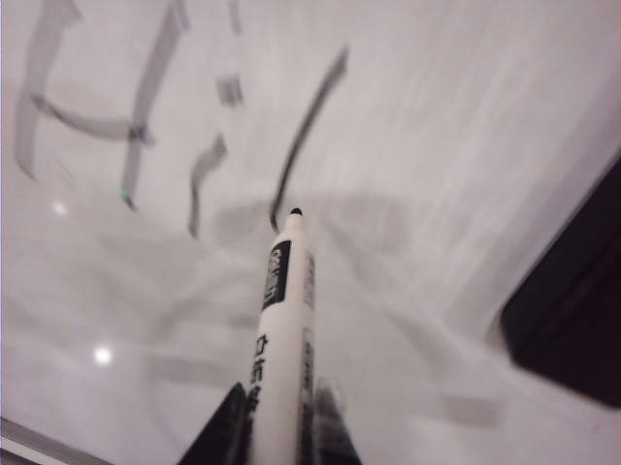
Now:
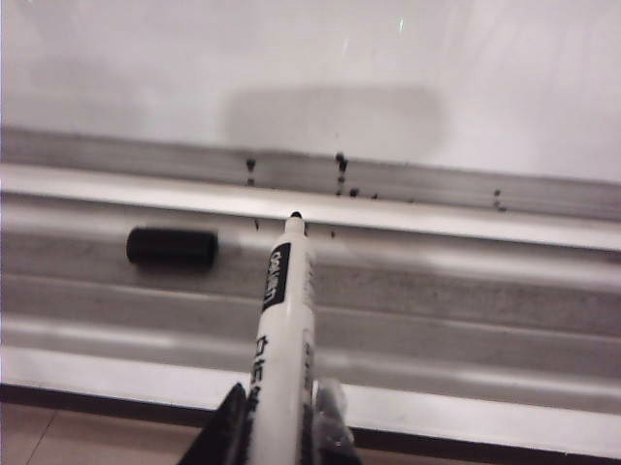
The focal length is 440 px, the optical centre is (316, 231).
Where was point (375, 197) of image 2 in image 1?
out of view
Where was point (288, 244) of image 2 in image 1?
moved
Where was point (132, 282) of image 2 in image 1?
out of view
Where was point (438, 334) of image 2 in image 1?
out of view
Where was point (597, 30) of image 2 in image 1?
out of view
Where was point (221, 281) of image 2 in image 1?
out of view
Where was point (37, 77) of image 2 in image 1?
out of view
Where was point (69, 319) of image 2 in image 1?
out of view
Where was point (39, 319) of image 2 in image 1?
out of view
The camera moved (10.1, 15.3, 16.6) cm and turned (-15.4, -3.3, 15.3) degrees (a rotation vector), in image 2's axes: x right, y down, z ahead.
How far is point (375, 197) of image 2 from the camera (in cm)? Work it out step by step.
Same point in image 1: out of view, so can't triangulate
Depth ≈ 18.1 cm
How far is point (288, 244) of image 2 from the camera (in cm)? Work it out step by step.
Same point in image 1: it moved, so can't triangulate
Depth ≈ 14.2 cm
